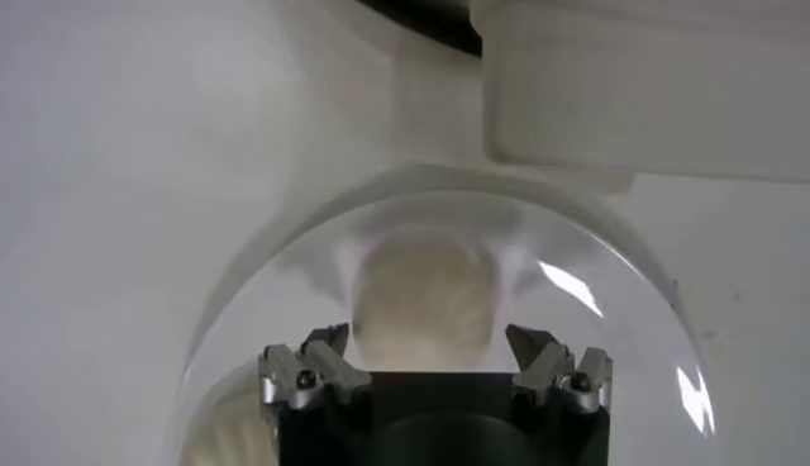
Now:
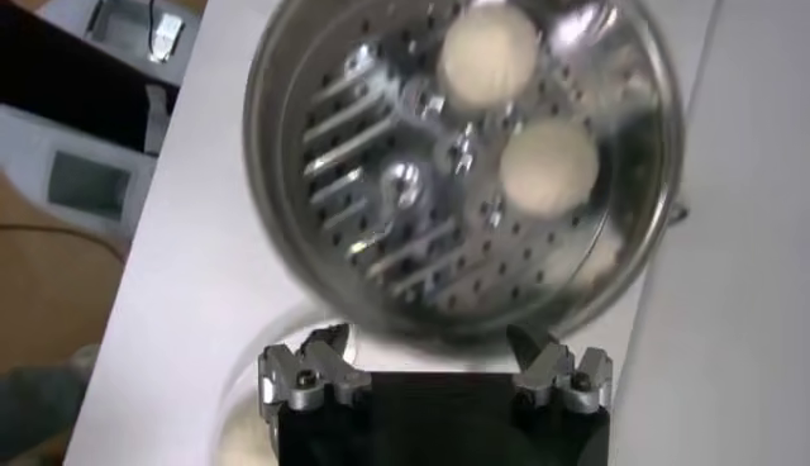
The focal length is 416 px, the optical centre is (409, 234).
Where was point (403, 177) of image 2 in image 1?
out of view
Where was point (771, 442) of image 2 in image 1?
out of view
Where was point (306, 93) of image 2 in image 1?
out of view
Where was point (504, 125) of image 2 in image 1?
out of view
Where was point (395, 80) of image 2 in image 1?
out of view
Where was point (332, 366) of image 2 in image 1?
on the gripper
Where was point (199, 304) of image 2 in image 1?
[104, 240]
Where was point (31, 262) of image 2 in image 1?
out of view
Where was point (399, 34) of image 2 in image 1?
out of view
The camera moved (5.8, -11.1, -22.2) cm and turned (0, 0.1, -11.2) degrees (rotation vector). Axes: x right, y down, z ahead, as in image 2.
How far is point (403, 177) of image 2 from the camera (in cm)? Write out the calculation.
In image 1: out of view, so can't triangulate
Depth ≈ 33.7 cm
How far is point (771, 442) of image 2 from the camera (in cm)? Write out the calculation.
In image 1: out of view, so can't triangulate
Depth ≈ 51.4 cm
